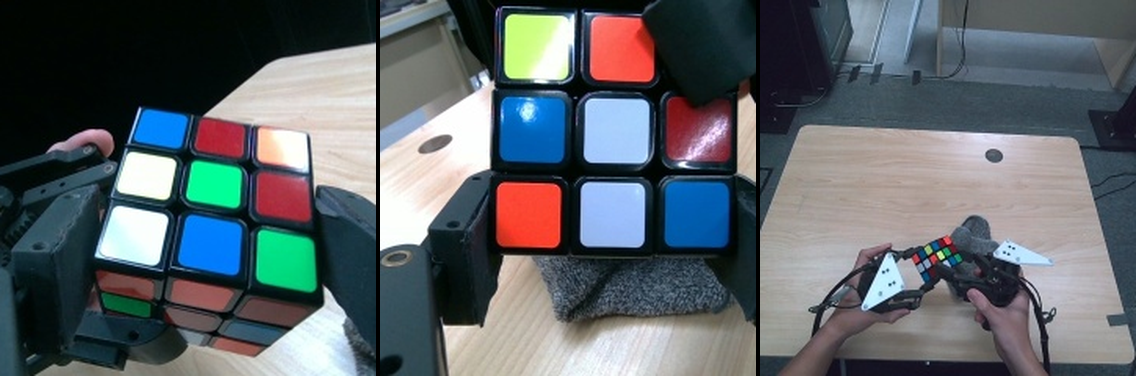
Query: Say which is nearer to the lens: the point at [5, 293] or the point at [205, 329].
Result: The point at [5, 293]
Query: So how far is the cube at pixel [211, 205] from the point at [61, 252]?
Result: 3.9 centimetres
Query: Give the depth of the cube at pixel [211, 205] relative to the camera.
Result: 9.2 centimetres
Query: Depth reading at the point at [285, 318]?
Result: 10.0 centimetres
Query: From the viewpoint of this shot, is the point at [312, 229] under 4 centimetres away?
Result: No
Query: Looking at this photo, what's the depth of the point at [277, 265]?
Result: 9.6 centimetres
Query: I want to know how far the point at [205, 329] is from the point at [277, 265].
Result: 3.6 centimetres
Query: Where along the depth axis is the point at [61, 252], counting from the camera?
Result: 6.9 centimetres
